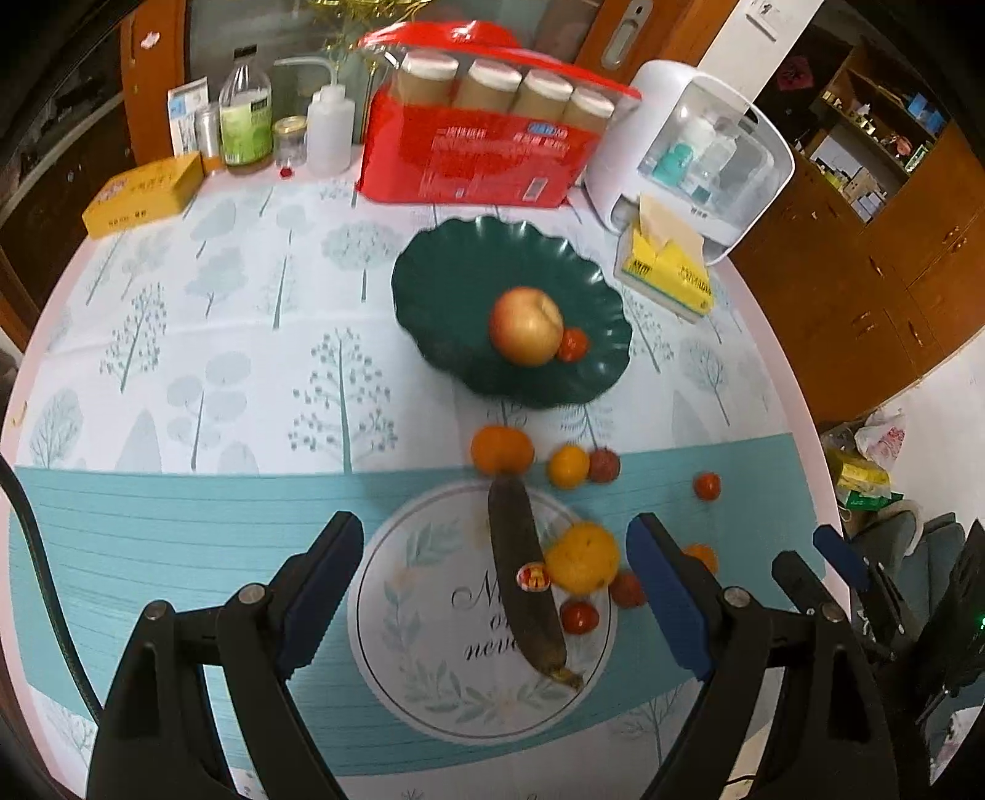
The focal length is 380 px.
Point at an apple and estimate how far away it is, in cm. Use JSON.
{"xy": [527, 325], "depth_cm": 28.7}
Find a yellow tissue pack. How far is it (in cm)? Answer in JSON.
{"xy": [667, 271], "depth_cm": 41.0}
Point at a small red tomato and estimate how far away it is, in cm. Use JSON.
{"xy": [572, 344], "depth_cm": 33.0}
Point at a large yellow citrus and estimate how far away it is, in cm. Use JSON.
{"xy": [582, 557], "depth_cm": 23.3}
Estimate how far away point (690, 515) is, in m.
0.326
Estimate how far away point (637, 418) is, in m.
0.355
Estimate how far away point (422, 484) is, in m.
0.272
